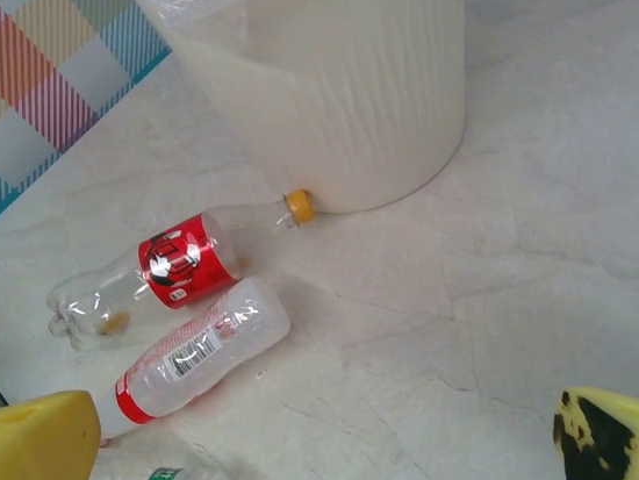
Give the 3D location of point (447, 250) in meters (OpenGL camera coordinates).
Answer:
(0.108, -0.009, -0.383)

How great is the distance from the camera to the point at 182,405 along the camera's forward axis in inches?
14.01

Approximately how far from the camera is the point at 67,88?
0.710m

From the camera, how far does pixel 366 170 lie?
15.20 inches

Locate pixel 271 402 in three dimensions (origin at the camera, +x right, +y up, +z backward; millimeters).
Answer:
(-38, -127, -357)

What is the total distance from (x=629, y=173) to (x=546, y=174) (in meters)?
0.061

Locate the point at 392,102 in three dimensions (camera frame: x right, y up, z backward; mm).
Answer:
(54, 102, -340)

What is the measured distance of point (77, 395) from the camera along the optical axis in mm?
87

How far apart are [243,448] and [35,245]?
1.355 ft

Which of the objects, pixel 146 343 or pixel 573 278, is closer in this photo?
pixel 573 278

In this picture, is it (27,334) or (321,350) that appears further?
(27,334)

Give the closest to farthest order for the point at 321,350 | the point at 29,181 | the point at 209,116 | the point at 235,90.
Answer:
the point at 235,90 < the point at 321,350 < the point at 209,116 < the point at 29,181

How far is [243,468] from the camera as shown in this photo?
1.096 feet

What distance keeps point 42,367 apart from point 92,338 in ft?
0.266

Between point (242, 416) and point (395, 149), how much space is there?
24.7 centimetres

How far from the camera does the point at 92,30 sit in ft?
2.326

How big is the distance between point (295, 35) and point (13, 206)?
568 mm

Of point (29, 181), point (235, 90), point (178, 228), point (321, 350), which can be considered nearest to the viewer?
point (235, 90)

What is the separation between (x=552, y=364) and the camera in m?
0.308

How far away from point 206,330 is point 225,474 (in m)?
0.101

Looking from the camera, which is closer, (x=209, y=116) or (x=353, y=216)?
(x=353, y=216)

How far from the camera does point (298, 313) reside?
395 mm

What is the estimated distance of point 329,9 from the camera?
0.268 meters
